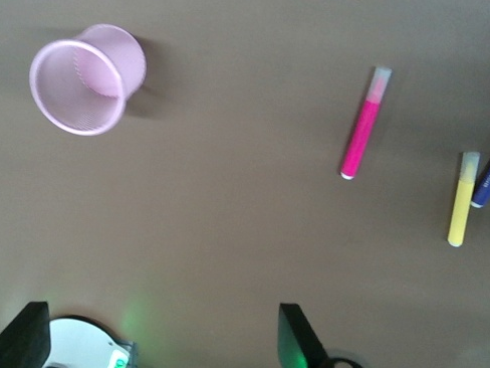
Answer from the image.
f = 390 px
[request] Judging by the camera image, is 'the gripper is not to the right of the pink cup' false or true?
[reply] false
[request] If you swept your gaze across the photo from one side edge to the other, which edge, right or left, should you start from to reach the pink cup as early as possible?
[reply] left
